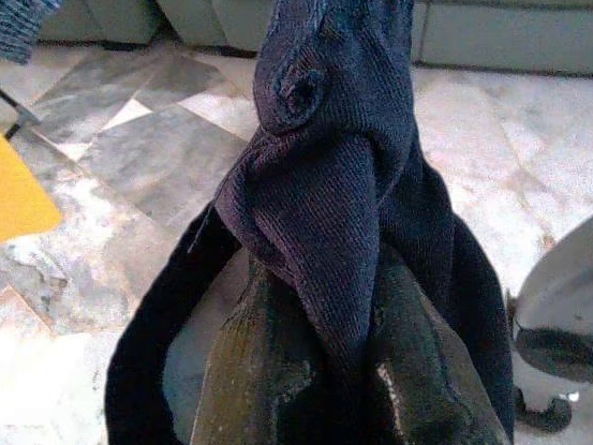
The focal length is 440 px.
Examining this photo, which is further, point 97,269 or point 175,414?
point 97,269

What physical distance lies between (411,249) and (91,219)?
104.9 centimetres

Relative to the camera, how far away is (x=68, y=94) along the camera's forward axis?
1287 mm

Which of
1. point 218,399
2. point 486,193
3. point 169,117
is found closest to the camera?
point 218,399

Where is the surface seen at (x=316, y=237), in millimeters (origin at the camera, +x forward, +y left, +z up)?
(63, -3, -2)

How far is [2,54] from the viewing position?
0.798m

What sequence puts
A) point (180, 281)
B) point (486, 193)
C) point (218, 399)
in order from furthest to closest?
point (486, 193) > point (180, 281) > point (218, 399)

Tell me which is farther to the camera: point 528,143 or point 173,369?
point 528,143

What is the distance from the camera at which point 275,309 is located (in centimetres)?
6.4

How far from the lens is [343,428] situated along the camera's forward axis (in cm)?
6.2

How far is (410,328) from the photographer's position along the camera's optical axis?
60 millimetres

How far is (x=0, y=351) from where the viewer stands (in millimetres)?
863

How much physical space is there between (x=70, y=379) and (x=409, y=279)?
3.013 ft

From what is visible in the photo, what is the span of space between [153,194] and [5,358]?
45.1 cm

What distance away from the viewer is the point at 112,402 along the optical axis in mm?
117

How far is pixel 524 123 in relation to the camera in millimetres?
1021

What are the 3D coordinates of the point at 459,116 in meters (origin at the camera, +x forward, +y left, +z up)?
(1.059, -0.401, 0.262)

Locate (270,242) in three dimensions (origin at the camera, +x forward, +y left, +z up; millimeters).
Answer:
(68, 4, -3)

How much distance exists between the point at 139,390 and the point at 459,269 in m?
0.091

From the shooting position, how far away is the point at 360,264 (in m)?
0.063

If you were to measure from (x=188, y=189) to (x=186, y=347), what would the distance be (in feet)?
3.092

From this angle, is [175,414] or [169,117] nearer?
[175,414]

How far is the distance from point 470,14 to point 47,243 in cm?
110.2
